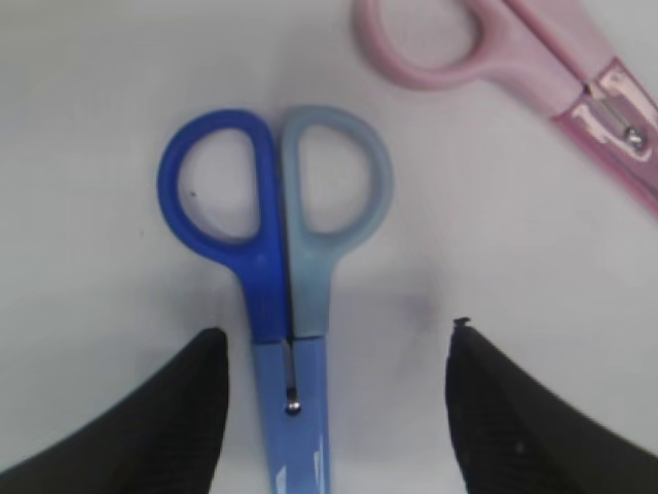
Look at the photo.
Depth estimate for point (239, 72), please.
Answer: Roughly 11.2 cm.
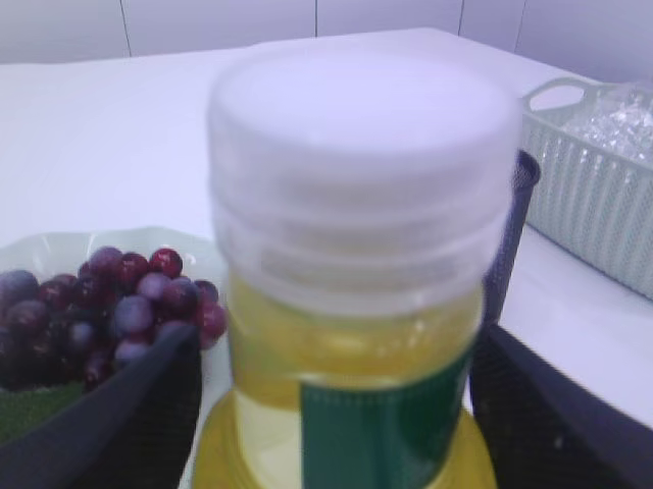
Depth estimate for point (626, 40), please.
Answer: Roughly 80.3 cm.
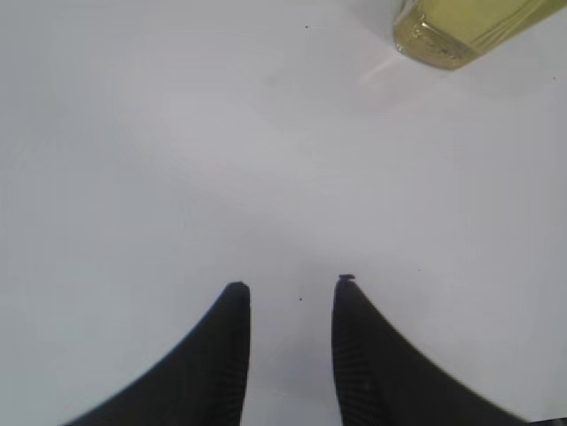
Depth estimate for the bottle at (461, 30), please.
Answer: Roughly 25.9 cm.
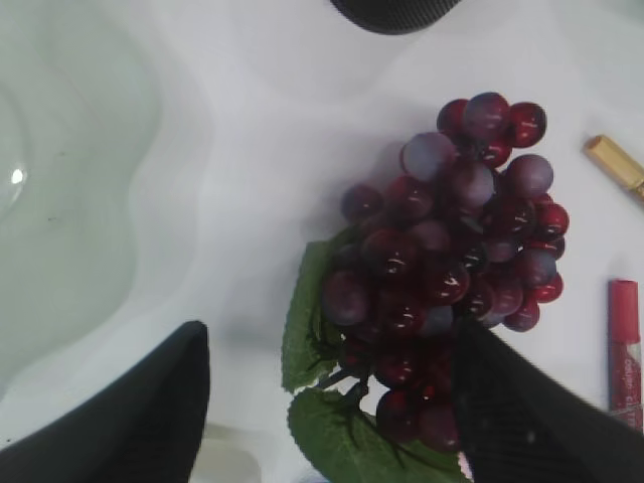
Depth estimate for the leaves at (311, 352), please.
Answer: Roughly 18.2 cm.
